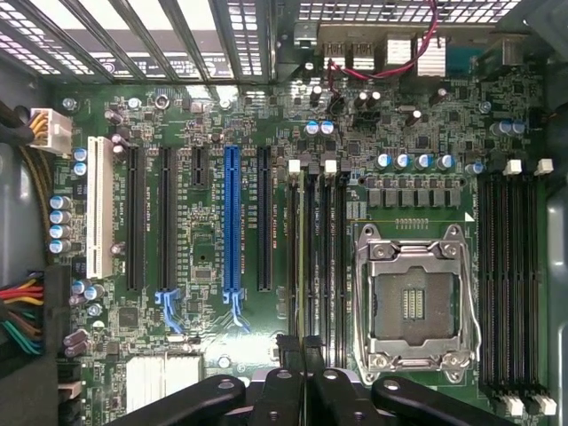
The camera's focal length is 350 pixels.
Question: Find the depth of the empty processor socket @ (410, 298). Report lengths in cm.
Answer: 22.8cm.

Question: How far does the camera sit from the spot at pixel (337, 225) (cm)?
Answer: 23.0cm.

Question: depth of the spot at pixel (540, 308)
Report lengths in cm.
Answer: 23.1cm.

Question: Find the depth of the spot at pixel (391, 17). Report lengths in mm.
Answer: 191mm.

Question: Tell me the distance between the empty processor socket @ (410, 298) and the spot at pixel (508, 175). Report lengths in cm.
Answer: 10.0cm.

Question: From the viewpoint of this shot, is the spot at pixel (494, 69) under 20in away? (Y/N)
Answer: Y.

